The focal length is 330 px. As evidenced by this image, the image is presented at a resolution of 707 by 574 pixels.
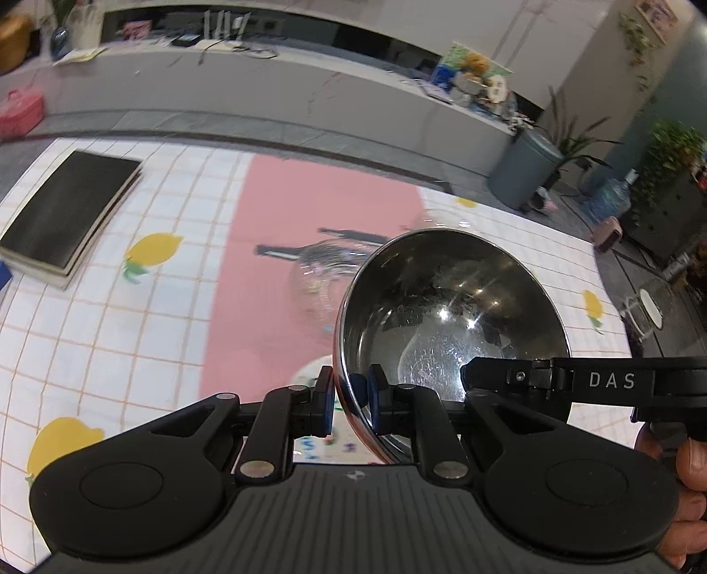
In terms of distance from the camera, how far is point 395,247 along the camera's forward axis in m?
0.16

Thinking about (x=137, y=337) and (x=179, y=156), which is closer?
(x=137, y=337)

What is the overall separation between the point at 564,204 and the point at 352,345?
248.1 cm

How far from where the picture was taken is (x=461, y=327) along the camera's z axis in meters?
0.19

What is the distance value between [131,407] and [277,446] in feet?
0.86

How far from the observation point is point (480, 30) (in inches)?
45.90

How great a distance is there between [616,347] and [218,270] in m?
0.75

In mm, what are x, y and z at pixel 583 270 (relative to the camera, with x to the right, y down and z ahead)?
(552, -62, 656)

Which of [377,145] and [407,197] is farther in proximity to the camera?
[377,145]

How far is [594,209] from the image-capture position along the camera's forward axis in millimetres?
2000

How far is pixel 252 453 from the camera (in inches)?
2.58

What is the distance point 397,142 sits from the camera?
1.49 m

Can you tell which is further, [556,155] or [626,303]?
[626,303]

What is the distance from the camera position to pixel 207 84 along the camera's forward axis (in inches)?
43.79

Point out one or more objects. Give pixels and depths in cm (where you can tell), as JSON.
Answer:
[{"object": "black book", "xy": [66, 217]}, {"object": "table", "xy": [132, 335], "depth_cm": 27.5}, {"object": "steel bowl", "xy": [450, 318], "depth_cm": 18.8}]

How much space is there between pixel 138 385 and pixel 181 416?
238 millimetres

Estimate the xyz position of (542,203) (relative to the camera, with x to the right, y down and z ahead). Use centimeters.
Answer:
(105.6, -52.1, 159.6)

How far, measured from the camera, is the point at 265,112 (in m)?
1.29
